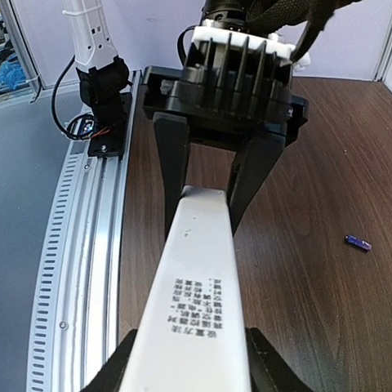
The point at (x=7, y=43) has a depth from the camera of 85cm.
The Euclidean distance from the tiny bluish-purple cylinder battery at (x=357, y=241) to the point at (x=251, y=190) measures 30cm.
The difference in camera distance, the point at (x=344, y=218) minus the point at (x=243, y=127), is 24cm.
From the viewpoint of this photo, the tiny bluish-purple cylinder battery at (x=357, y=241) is 36cm away.
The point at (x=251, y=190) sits 16cm from the camera.
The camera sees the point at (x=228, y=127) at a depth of 16cm.
